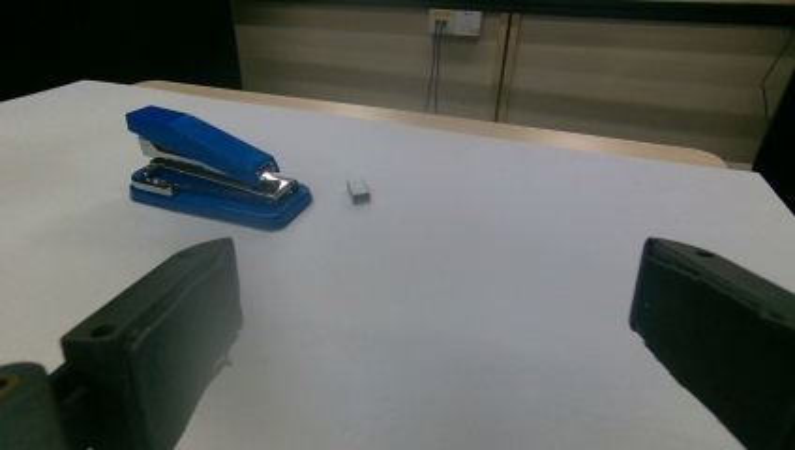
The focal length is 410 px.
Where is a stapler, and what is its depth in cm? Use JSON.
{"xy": [210, 177], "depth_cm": 28.1}
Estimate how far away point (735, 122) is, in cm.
125.3
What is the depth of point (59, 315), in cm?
20.6
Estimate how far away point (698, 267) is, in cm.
7.4
